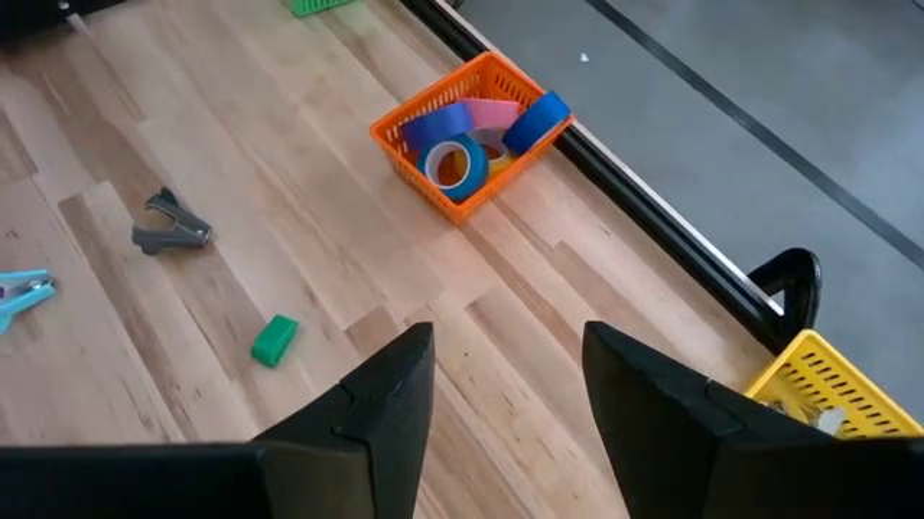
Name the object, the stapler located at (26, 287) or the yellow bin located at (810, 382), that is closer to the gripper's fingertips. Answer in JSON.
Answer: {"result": "yellow bin"}
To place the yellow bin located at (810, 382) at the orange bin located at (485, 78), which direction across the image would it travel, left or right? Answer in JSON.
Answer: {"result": "left"}
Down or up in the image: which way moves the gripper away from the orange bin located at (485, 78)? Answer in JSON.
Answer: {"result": "down"}
